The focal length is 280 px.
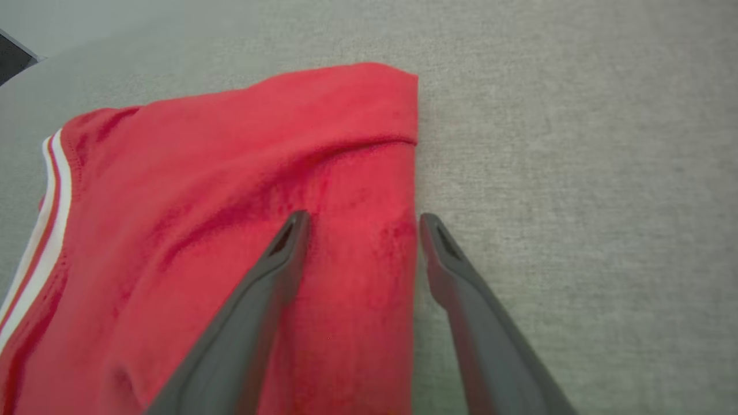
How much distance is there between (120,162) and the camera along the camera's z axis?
0.146 m

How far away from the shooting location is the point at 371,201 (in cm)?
11.2

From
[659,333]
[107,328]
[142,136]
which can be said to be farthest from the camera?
[142,136]

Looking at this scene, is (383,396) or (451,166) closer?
(383,396)

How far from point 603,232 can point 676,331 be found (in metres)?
0.037

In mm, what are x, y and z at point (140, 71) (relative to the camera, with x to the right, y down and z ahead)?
(-194, -113, 236)

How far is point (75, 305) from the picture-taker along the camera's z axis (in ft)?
0.398

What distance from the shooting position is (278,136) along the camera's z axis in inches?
4.95

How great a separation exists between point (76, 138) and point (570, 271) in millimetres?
256

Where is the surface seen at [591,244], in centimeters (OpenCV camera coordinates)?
(8.1, 1.4, 10.0)

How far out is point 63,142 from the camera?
0.520 feet

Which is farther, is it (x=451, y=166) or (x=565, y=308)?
(x=451, y=166)

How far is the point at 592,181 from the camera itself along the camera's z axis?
10.8 cm

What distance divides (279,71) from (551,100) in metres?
0.156

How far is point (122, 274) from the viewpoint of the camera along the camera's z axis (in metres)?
0.118

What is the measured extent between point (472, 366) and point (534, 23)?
0.575 feet

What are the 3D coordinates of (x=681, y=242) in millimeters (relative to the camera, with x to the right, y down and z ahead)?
(110, 14, 93)

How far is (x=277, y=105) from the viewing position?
13.2cm

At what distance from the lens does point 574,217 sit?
0.343ft

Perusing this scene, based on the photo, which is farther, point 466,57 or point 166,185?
point 466,57

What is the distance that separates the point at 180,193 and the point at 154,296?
43 mm

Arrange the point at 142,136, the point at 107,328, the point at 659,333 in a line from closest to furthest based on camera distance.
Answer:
the point at 659,333, the point at 107,328, the point at 142,136

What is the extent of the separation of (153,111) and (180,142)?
35 millimetres
